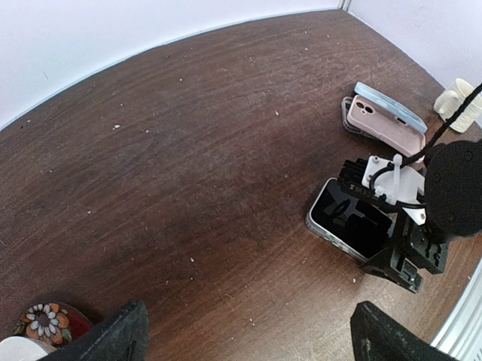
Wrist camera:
Horizontally, the pink phone falls on this side of the gripper in the photo: right
To line up with the gripper, the light blue case seen at (x=364, y=90) should be shifted sideways, as seen in the image, to the left.
